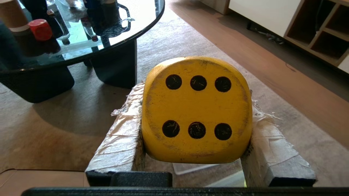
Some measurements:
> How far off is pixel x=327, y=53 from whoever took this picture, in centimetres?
About 105.4 cm
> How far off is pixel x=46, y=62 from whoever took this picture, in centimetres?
About 48.4 cm
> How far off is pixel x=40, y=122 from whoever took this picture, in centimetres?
About 87.2 cm
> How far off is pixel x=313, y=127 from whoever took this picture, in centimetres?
About 86.5 cm
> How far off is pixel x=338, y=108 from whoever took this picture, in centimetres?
About 95.4 cm
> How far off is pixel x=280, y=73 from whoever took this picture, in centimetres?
About 115.1 cm
